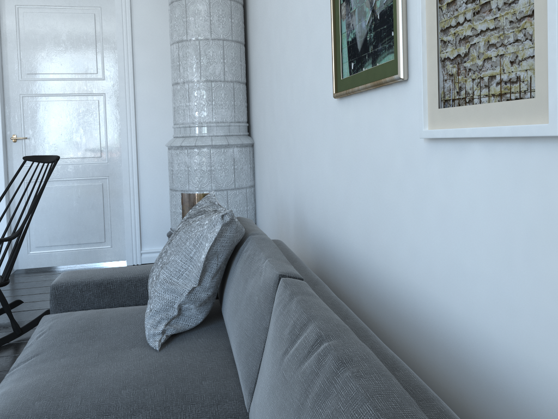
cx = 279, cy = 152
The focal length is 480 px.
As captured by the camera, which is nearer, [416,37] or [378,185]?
[416,37]

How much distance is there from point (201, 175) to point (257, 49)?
40.3 inches

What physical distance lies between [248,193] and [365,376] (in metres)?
3.06

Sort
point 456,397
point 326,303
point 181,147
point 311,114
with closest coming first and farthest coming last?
point 456,397, point 326,303, point 311,114, point 181,147

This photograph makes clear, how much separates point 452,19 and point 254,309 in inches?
35.9

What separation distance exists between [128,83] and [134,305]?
245cm

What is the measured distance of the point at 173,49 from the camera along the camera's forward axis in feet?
12.3

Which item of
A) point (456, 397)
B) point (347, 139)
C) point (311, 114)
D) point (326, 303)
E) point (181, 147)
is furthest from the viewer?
point (181, 147)

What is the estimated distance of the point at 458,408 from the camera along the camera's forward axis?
1.08 meters

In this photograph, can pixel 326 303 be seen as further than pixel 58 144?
No

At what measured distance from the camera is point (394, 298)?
4.53 ft

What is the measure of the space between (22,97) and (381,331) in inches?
144

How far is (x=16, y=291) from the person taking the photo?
11.5 feet

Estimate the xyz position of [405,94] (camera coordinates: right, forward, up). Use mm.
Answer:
(334, 1266, 152)

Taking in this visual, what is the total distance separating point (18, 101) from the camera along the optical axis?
4.00 meters

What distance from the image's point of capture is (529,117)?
2.65 feet

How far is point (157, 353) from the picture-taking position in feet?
5.12

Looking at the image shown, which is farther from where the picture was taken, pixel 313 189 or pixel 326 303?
pixel 313 189

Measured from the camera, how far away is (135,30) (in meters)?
4.13

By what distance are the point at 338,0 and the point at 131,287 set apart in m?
1.47

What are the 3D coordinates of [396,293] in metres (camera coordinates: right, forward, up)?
(0.34, 1.37, -0.40)

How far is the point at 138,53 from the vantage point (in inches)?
163

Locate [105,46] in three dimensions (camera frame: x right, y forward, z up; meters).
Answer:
(-1.49, 4.13, 0.91)
